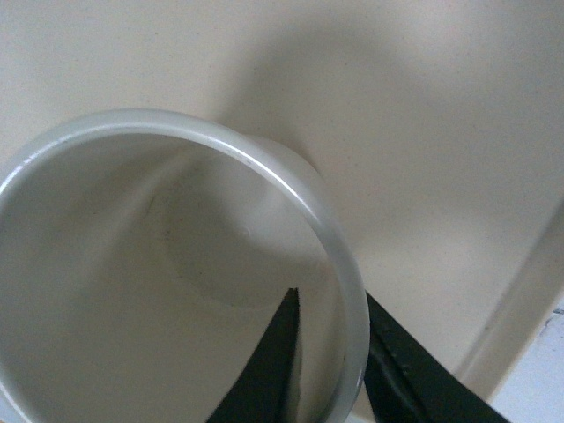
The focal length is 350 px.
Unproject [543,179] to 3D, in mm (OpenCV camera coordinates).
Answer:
(108, -15, 144)

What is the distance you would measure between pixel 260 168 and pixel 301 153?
85 mm

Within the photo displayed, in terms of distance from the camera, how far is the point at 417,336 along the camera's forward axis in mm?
163

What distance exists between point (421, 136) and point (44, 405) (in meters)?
0.151

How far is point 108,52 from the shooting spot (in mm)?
150

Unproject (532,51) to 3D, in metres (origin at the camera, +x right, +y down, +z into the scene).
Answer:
(0.098, -0.064, 0.136)

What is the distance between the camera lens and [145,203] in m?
0.139

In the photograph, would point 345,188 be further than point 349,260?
Yes

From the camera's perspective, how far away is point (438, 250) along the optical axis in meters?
0.154

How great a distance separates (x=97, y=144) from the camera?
0.072 m

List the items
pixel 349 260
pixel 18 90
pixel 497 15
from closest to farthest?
pixel 349 260, pixel 497 15, pixel 18 90

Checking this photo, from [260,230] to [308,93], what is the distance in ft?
0.198

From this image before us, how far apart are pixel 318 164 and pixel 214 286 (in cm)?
7.0

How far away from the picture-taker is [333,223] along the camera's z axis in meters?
0.069

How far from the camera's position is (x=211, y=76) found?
14.7cm

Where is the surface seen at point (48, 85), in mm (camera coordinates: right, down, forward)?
(-105, -59, 156)

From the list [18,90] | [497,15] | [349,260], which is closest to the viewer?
[349,260]

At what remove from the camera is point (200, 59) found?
14.6 centimetres

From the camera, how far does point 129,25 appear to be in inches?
5.76

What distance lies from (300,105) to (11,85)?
13.2cm

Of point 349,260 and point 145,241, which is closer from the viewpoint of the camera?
point 349,260

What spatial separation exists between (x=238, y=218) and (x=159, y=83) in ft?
0.223

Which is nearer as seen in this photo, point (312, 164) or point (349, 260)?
point (349, 260)
